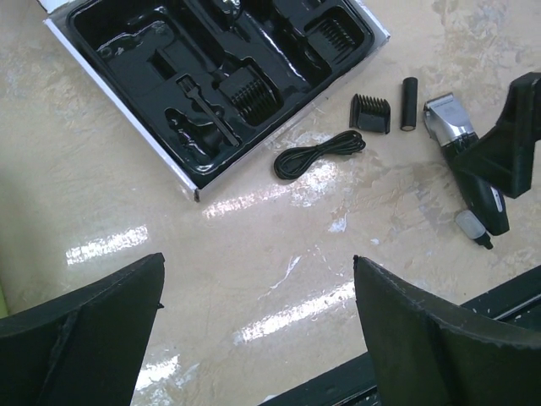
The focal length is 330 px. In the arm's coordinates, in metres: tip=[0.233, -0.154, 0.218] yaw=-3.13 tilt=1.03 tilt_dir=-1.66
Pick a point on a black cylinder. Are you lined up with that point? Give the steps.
Black cylinder: pixel (410, 86)
Spot straight below the gripper: (234, 264)
Offset right in the image ≈ 0.214 m
Offset up in the image ≈ 0.218 m
Image right, in the arm's axes = (cos(yaw), sin(yaw)) = (cos(-3.13), sin(-3.13)) = (-1.000, -0.012)
Image up, in the arm's axes = (-sin(yaw), cos(yaw)) = (0.012, -1.000)
Move = offset right * image right + offset up * image up = 0.214 * (-1.000, -0.012) + 0.218 * (0.012, -1.000) = (-0.211, -0.221) m
Target = tip + move = (0.233, -0.154) + (-0.211, -0.221) = (0.022, -0.375) m
Length of the move = sqrt((-0.211)^2 + (-0.221)^2) = 0.306 m
Lined up (within 0.02 m)? 0.306 >= 0.02, so no
